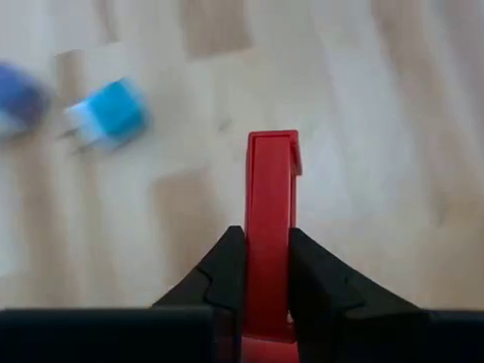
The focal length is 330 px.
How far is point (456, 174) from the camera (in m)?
0.218
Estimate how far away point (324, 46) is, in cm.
22.8
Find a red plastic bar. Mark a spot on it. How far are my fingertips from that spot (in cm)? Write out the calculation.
Where the fingertips would meet: at (266, 242), depth ≈ 10.9 cm
Red plastic bar: at (272, 148), depth ≈ 10.1 cm
Forward = object depth − fingertip depth = 10.1 − 10.9 = -0.8 cm
Right of the fingertips ≈ 0.1 cm
Down from the fingertips ≈ -3.0 cm
Straight-line distance = √(forward² + right² + down²) = √((-0.8)² + 0.1² + (-3.0)²) = 3.1 cm
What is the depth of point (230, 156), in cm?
21.3
